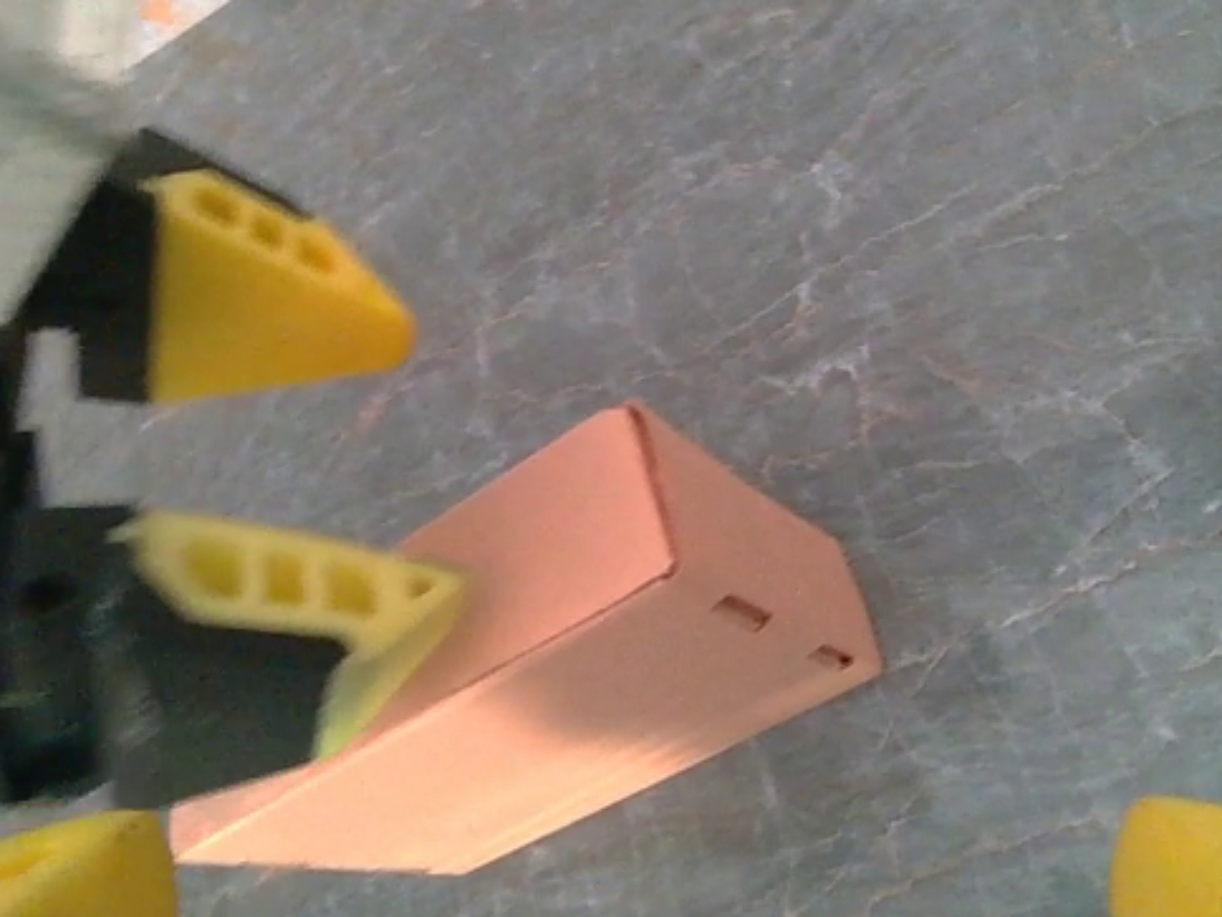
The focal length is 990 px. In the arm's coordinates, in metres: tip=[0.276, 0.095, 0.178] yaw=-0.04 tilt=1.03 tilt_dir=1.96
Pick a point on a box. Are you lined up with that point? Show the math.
Box: at (660, 612)
Spot straight below the gripper: (1057, 900)
Error right in the image ≈ -0.042 m
Error up in the image ≈ 0.048 m
Image right, in the arm's axes = (cos(yaw), sin(yaw)) = (cos(-0.04), sin(-0.04)) = (0.999, -0.040)
Image up, in the arm's axes = (-sin(yaw), cos(yaw)) = (0.040, 0.999)
Move = error right × image right + error up × image up = -0.042 × (0.999, -0.040) + 0.048 × (0.040, 0.999) = (-0.040, 0.050) m
Target = tip + move = (0.276, 0.095) + (-0.040, 0.050) = (0.236, 0.145) m
Length of the move = √((-0.040)² + 0.050²) = 0.064 m
Lined up (within 0.02 m)? 0.064 ≥ 0.02, so no
